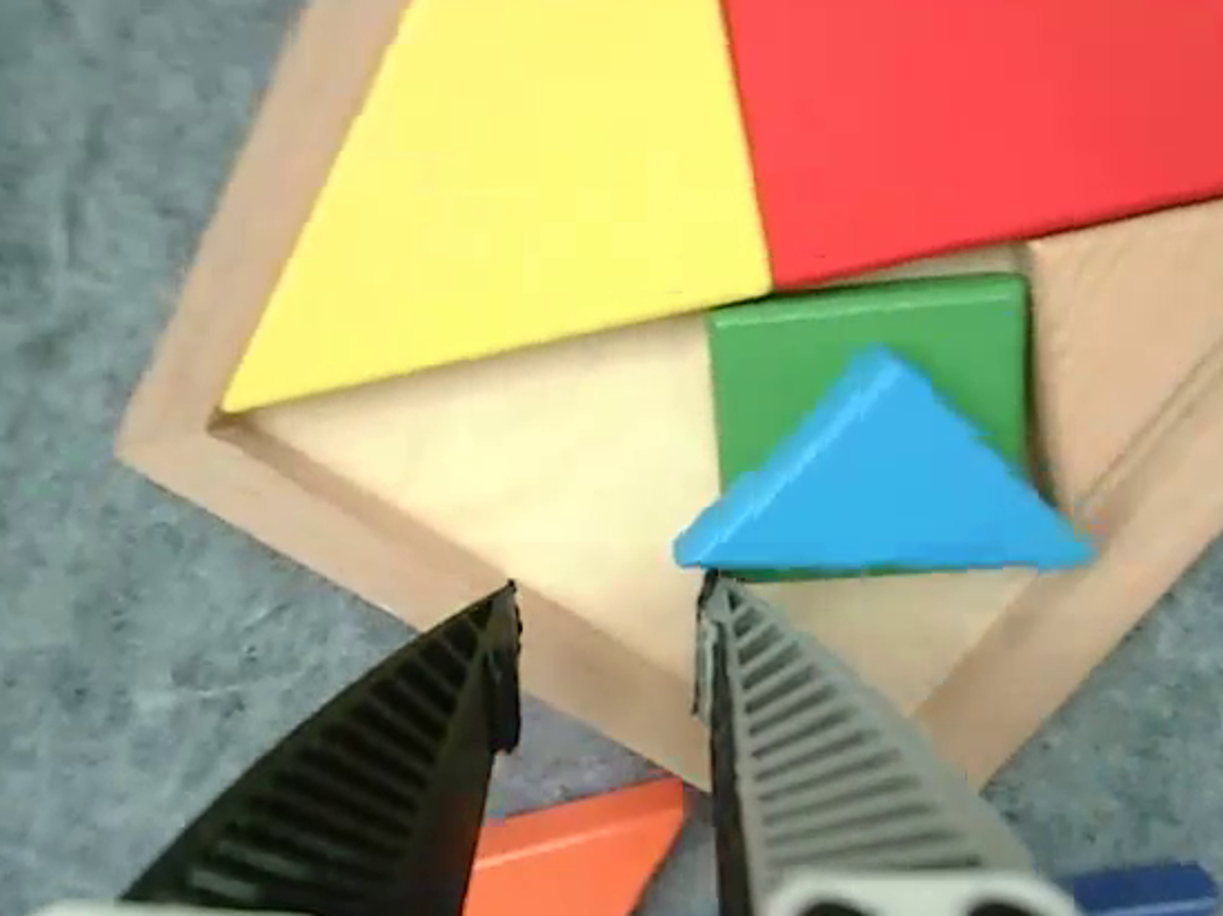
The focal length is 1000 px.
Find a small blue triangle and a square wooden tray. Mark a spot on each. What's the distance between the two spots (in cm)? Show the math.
Small blue triangle: pixel (883, 481), depth ≈ 11.7 cm
Square wooden tray: pixel (548, 470), depth ≈ 13.3 cm
Difference across the image ≈ 4.0 cm
Depth difference = 13.3 - 11.7 = 1.6 cm
Total distance = √(difference across the image² + depth difference²) = √(4.0² + 1.6²) = 4.3 cm
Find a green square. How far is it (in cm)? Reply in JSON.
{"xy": [781, 347], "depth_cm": 11.6}
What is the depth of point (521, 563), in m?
0.14
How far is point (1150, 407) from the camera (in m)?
0.12
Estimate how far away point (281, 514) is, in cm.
13.1
